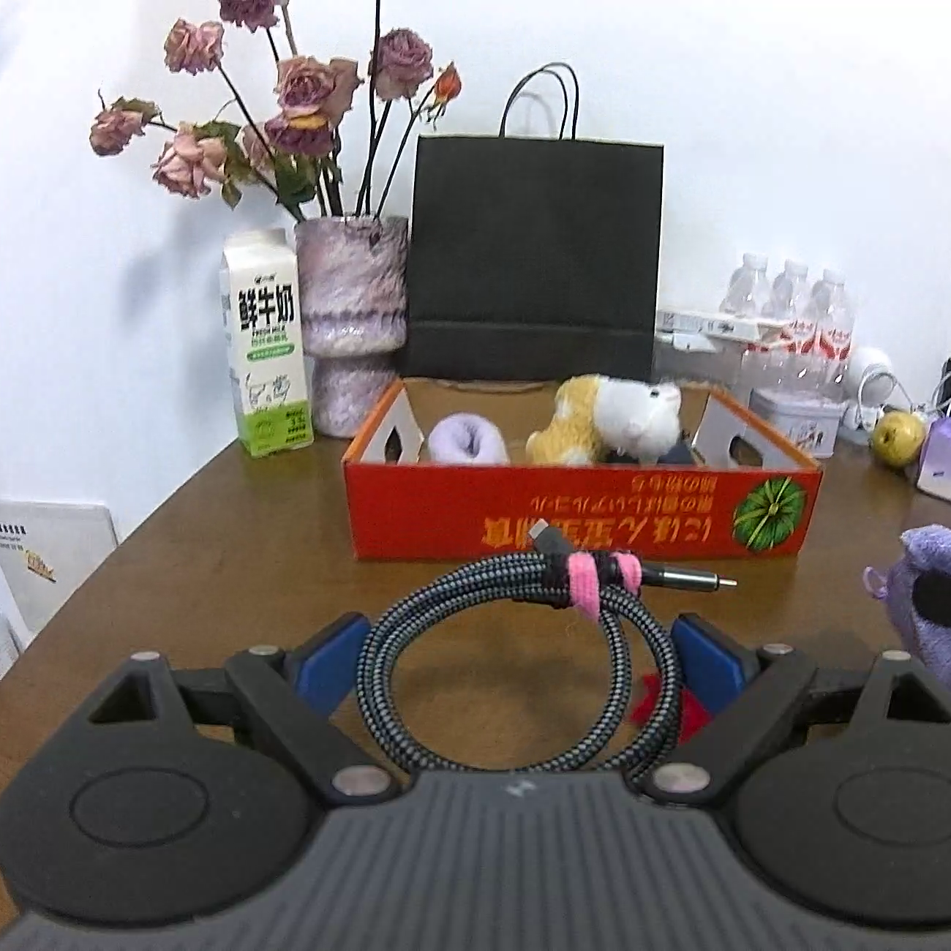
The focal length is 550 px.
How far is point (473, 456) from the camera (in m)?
0.381
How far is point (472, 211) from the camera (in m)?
0.493
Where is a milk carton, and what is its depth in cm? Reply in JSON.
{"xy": [264, 344], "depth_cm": 48.7}
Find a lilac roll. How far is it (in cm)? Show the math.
Pixel: (465, 443)
Edge pixels: (427, 438), (503, 439)
Size in the image = sqrt((503 - 427)**2 + (439 - 438)**2) = 76 px
True size ~ 5.6 cm
Distance = focal length * true size / size in the image = 550 * 5.6 / 76 = 40.5 cm
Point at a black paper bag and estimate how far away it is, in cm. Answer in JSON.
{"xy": [535, 257], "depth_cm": 51.1}
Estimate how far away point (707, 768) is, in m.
0.062
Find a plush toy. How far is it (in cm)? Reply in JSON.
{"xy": [622, 418], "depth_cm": 39.7}
